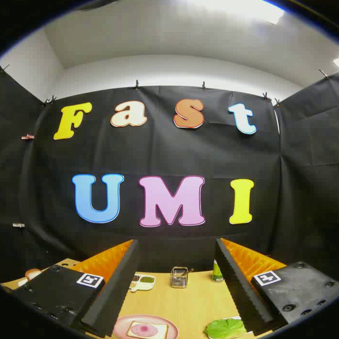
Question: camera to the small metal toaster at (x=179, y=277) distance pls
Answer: 52.2 centimeters

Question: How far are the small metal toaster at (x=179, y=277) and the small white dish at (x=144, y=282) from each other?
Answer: 18.7 centimeters

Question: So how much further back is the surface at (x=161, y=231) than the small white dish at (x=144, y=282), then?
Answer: 22.9 centimeters

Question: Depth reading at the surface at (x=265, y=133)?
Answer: 94.5 centimeters

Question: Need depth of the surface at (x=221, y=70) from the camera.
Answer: 119.4 centimeters

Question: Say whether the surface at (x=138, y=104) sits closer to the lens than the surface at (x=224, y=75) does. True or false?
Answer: true

